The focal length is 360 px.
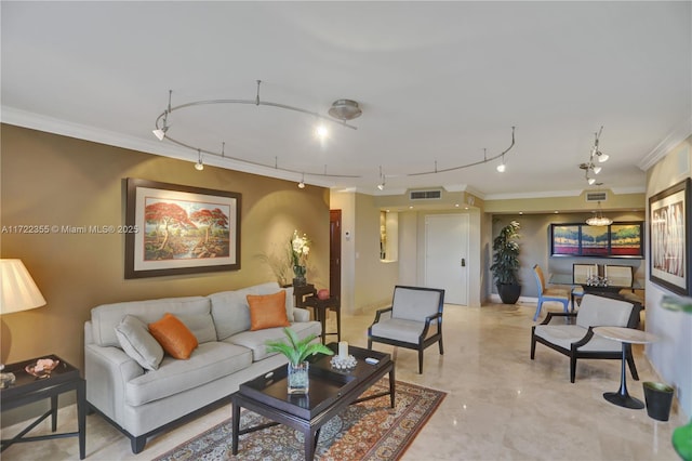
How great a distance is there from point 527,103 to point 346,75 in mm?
1343

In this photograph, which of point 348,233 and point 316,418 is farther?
point 348,233

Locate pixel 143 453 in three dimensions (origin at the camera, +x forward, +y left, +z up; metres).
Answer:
(2.47, 1.38, -1.52)

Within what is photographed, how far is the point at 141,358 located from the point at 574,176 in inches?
233

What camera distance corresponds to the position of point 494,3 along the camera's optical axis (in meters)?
1.51

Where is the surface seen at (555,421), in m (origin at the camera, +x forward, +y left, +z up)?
(2.92, -1.67, -1.53)

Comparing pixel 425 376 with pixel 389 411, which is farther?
pixel 425 376

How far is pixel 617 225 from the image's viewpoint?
25.4 ft

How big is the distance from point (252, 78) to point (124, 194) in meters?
2.10

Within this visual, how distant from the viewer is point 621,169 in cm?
491

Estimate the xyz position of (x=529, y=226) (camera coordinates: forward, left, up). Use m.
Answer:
(8.52, -4.28, 0.09)

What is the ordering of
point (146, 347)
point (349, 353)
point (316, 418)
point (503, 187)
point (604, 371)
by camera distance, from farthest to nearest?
point (503, 187)
point (604, 371)
point (349, 353)
point (146, 347)
point (316, 418)

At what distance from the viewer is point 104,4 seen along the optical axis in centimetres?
154

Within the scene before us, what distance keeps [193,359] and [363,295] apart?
14.3 ft

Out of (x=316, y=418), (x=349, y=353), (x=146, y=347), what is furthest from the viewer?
(x=349, y=353)

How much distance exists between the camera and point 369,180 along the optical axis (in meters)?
5.90

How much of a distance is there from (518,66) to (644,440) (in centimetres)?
280

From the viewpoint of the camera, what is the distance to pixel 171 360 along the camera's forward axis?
288cm

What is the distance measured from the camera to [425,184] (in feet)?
20.9

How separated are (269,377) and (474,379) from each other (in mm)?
2221

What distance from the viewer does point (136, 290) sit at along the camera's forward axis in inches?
141

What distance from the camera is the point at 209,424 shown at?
285 centimetres
